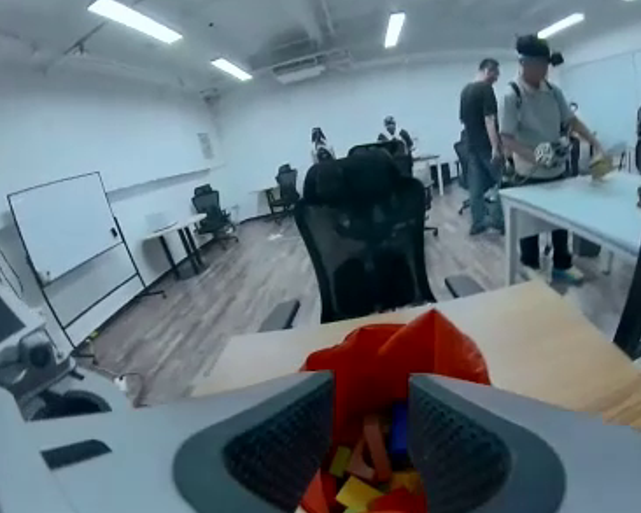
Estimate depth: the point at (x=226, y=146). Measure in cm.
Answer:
548.1 centimetres or so.
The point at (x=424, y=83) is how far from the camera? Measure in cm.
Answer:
I'd say 422.3 centimetres.
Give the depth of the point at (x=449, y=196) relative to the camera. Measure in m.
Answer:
It's roughly 4.160 metres from the lens.
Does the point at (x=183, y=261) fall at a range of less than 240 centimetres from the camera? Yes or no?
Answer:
No
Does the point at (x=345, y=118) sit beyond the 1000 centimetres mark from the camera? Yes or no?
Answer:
No
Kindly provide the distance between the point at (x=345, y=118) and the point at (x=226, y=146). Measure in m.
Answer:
approx 2.619 metres
